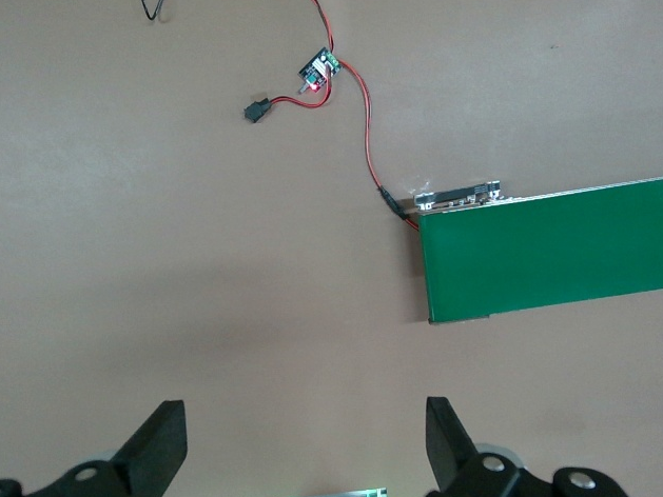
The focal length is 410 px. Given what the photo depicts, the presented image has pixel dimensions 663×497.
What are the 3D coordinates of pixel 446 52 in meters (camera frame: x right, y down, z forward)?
(0.158, -0.270, 0.560)

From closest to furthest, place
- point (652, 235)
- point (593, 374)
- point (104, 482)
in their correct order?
point (104, 482), point (652, 235), point (593, 374)

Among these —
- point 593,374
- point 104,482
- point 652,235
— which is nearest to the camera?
point 104,482

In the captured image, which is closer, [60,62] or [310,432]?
[60,62]

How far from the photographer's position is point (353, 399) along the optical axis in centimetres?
65.4

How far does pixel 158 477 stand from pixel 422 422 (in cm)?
60.9

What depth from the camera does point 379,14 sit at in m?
0.552

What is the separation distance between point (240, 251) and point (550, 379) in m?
0.529

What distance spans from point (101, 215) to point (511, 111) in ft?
2.011

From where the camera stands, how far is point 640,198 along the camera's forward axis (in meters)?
0.522

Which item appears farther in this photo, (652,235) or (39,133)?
(39,133)

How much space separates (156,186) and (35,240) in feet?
0.674

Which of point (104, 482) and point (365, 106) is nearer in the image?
point (104, 482)

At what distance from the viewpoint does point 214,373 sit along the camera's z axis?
64.7 centimetres

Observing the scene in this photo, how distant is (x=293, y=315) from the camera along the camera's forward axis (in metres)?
0.629

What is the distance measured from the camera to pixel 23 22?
0.558 meters

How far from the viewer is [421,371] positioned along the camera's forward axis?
2.111ft

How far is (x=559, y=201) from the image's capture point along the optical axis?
0.524 meters

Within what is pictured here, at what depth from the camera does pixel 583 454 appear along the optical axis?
66.7 centimetres

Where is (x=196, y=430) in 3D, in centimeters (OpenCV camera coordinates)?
(-22.2, 29.9, 66.5)

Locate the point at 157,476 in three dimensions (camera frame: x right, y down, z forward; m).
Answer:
(-0.054, 0.071, 0.125)

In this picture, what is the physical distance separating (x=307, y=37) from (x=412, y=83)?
0.158 meters

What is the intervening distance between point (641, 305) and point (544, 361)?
169mm
